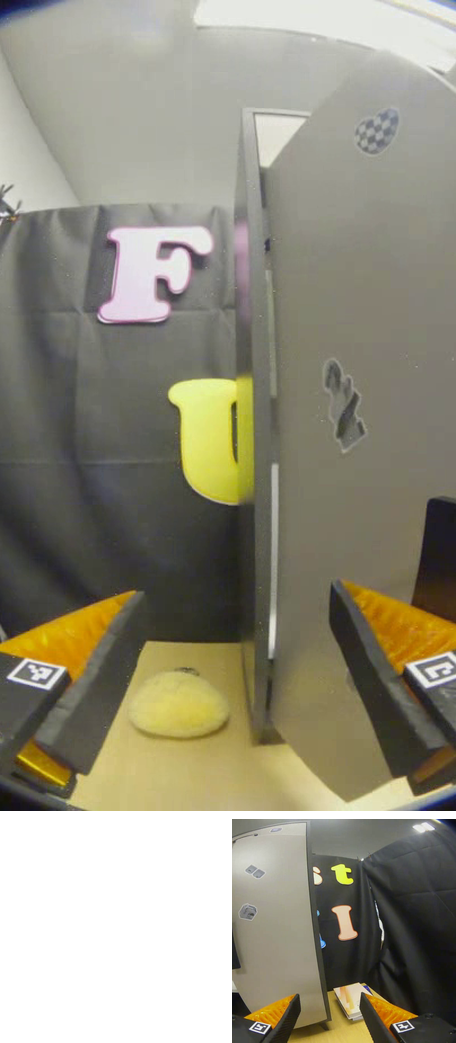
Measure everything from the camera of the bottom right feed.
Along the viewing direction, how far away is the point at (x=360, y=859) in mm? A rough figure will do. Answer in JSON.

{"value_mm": 1118}

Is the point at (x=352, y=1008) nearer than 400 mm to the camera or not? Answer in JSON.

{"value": false}

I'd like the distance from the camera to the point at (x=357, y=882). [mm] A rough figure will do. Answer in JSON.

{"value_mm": 1070}

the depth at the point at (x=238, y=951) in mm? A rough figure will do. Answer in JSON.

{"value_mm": 219}

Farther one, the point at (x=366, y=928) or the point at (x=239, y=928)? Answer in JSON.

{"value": "point at (x=366, y=928)"}

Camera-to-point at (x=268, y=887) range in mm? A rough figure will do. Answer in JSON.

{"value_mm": 261}

